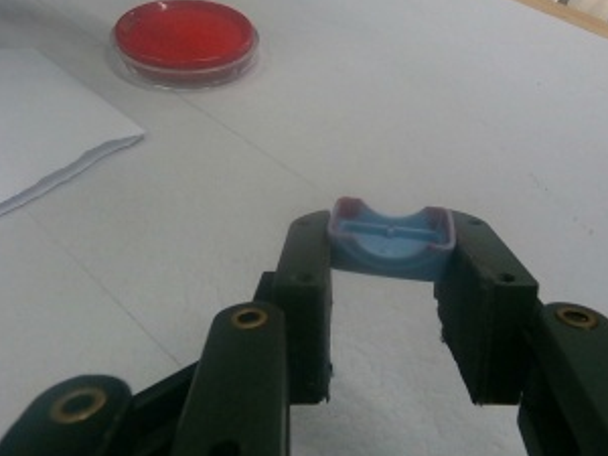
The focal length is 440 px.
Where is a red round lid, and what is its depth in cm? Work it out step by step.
Pixel: (183, 35)
Endpoints: (114, 35), (254, 35)
Size in pixels = 254 − 114 = 140 px
Real size ≈ 7.4 cm
Distance from the camera = focal length × real size ÷ size in pixels = 440 × 7.4 ÷ 140 = 23.3 cm
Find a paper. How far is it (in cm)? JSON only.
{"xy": [17, 126], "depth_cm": 19.2}
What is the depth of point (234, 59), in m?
0.237
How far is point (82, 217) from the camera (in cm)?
17.2
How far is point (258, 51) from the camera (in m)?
0.269
